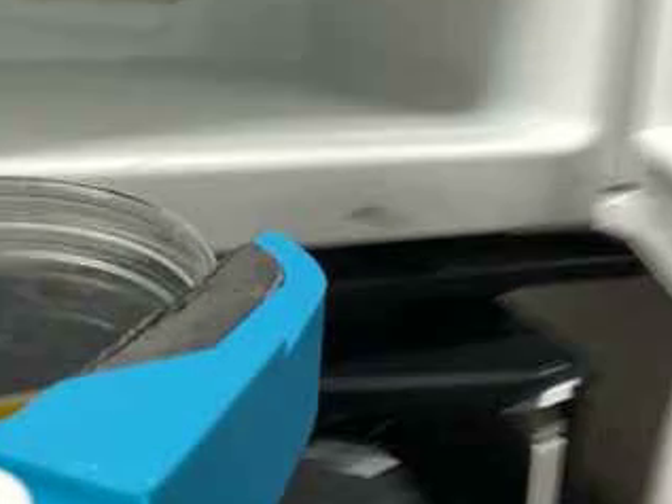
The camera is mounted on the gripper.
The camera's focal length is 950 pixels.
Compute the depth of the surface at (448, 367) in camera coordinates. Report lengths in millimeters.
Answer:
The depth is 347 millimeters.
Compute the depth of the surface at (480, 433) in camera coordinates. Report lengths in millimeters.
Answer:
The depth is 349 millimeters.
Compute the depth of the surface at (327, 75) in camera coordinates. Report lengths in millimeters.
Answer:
The depth is 562 millimeters.
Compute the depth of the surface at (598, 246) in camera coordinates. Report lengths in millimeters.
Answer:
The depth is 389 millimeters.
